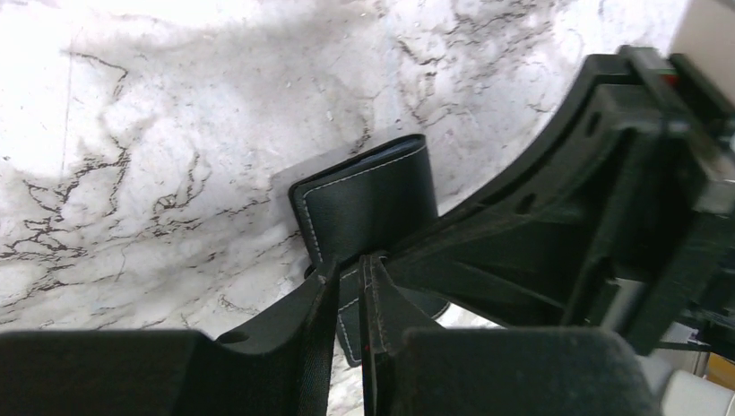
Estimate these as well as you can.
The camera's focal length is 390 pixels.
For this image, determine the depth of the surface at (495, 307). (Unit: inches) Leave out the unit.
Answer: 6.6
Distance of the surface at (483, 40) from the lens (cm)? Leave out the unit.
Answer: 21.8
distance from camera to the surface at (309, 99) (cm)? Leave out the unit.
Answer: 16.9
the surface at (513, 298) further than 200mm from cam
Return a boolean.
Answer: False
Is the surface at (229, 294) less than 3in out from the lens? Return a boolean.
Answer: False
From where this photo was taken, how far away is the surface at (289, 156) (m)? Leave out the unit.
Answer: 0.171
